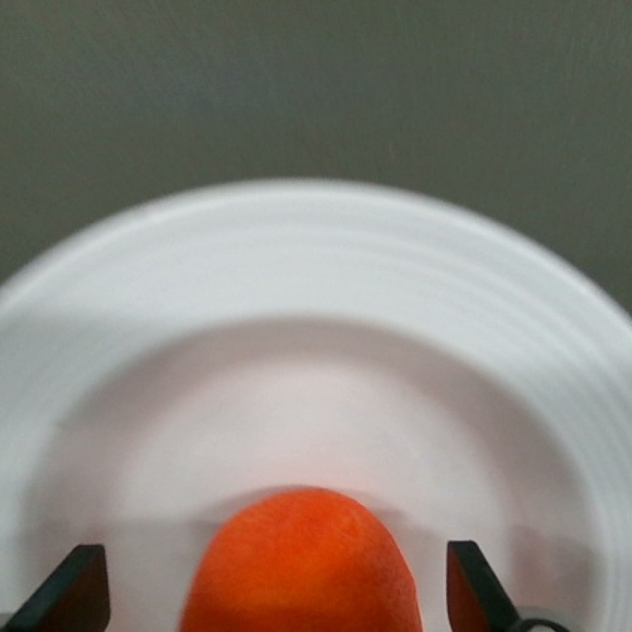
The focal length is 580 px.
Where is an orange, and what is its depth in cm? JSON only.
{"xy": [303, 620], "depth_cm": 12.8}
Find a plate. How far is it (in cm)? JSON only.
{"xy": [226, 346], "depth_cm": 15.4}
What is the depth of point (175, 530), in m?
0.178
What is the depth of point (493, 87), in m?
0.151
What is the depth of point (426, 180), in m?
0.158
